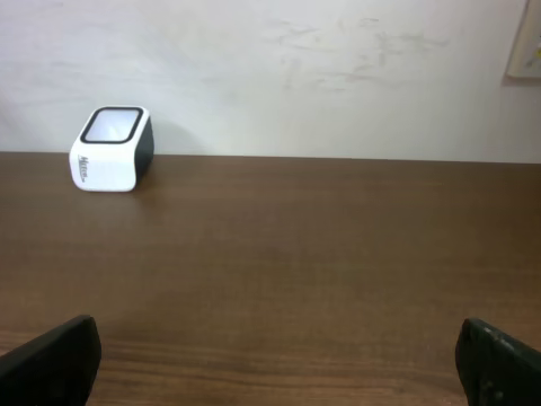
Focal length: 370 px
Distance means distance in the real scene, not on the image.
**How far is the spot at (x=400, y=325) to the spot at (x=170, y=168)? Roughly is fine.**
About 419 millimetres.

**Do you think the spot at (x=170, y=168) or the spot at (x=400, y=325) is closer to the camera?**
Closer: the spot at (x=400, y=325)

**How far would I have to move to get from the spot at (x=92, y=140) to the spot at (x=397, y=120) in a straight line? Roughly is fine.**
That's roughly 463 millimetres.

